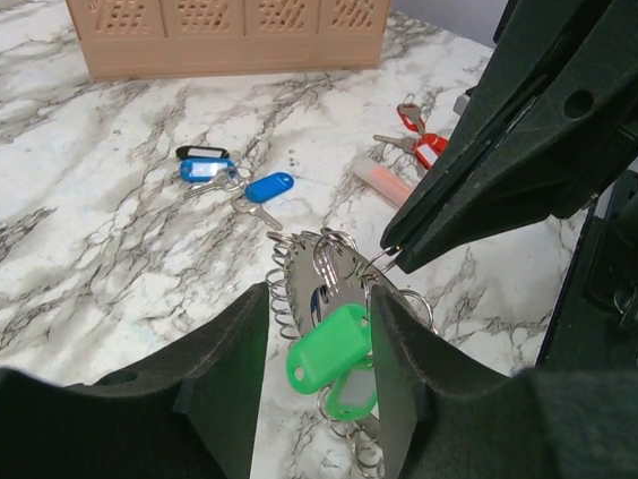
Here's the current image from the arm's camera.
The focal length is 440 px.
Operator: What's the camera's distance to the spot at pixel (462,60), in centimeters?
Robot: 58.8 cm
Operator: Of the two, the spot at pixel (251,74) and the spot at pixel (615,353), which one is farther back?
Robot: the spot at pixel (251,74)
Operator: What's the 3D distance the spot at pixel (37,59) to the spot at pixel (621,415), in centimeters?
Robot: 60.6 cm
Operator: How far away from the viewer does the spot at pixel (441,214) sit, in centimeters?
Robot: 16.0 cm
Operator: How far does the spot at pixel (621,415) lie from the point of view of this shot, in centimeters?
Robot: 3.0 cm
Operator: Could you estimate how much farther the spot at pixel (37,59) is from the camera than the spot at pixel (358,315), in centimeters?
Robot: 31.6 cm
